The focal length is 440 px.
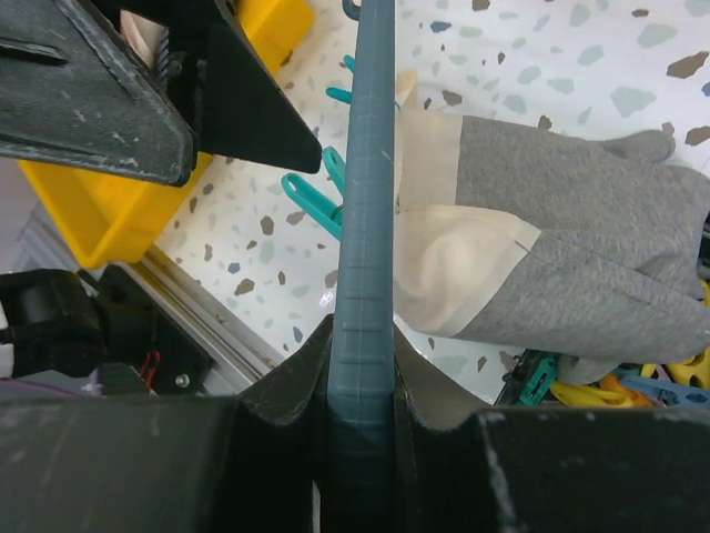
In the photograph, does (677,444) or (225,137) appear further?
(225,137)

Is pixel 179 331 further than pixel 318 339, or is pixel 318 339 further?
pixel 179 331

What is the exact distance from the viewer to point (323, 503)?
7.9 cm

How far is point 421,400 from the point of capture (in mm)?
77

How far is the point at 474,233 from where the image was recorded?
19.1 centimetres

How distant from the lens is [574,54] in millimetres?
343

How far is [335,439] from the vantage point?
0.079 meters

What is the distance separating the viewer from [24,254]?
60.5cm

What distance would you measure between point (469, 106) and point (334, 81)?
5.62 inches

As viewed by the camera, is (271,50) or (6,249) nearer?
(271,50)

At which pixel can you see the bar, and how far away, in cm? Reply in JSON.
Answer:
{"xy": [362, 278], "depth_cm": 8.3}

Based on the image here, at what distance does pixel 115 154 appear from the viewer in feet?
0.328

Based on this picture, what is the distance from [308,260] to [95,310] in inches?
8.13

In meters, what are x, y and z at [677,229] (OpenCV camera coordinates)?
(0.190, -0.027, 0.262)

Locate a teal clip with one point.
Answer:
(316, 198)

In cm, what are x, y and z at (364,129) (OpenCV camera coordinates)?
(0.0, -3.1, 9.5)

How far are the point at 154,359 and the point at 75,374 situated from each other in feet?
0.266

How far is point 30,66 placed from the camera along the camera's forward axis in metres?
0.097

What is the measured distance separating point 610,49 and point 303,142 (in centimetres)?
28.5
